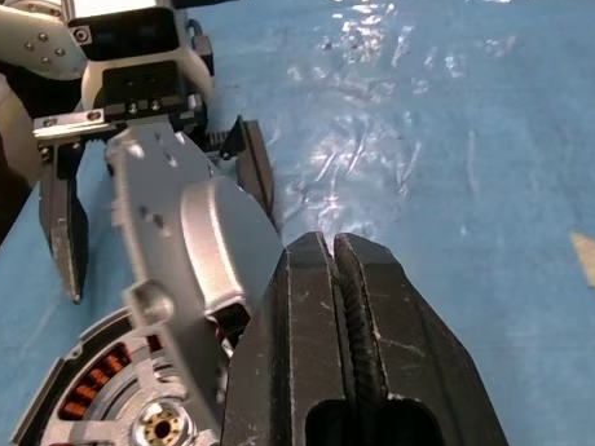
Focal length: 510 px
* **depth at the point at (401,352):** 66 mm.
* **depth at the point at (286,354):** 66 mm.
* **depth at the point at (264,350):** 69 mm.
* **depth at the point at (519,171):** 266 mm.
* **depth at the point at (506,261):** 232 mm.
